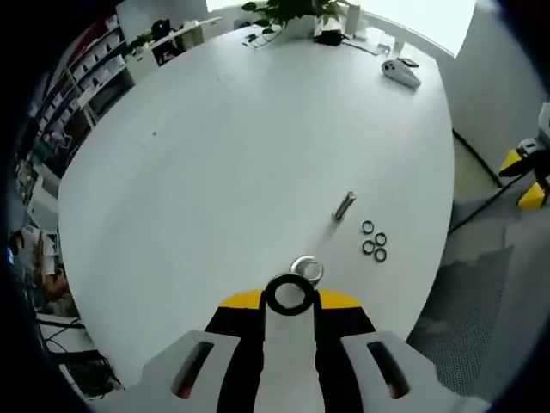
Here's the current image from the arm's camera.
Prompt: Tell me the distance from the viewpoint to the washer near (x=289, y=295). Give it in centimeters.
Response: Looks like 19.4 cm.

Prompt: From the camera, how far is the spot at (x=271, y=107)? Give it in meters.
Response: Estimated at 0.308 m.

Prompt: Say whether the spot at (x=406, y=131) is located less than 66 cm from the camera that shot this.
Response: yes

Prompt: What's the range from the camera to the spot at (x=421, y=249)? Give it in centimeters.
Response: Looks like 20.6 cm.

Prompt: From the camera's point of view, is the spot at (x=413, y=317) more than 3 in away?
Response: yes

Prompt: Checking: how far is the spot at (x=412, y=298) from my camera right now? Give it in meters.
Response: 0.182 m from the camera.

